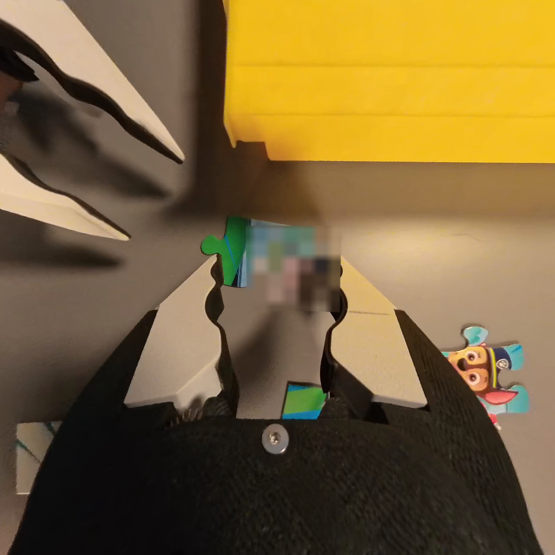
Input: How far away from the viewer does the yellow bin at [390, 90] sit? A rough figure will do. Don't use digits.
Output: ninety millimetres
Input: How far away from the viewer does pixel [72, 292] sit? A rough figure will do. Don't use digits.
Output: one hundred fifty-three millimetres
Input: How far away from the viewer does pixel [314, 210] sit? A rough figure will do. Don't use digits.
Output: one hundred fifty-five millimetres
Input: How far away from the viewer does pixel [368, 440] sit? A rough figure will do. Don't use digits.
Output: fifty millimetres
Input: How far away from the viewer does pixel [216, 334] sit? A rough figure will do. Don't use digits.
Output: eighty millimetres
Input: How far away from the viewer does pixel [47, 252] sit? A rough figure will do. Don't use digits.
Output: one hundred fifty-four millimetres
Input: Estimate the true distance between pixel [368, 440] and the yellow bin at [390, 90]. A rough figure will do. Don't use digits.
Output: one hundred seventeen millimetres
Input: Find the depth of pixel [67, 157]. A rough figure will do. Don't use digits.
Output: one hundred fifty-six millimetres
